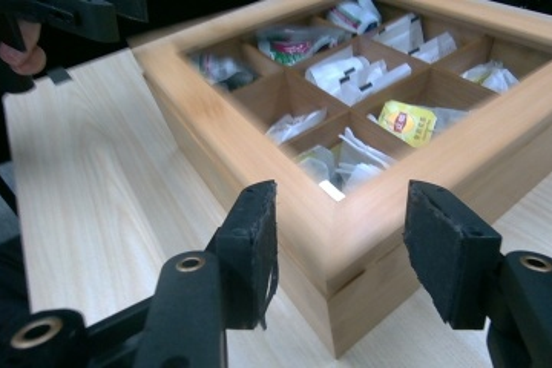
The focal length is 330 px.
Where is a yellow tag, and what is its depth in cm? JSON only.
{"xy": [407, 120], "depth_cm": 19.9}
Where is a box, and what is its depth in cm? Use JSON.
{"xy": [347, 281], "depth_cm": 11.9}
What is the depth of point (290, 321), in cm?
18.7
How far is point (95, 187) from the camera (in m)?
0.280
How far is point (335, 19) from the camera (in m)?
0.293
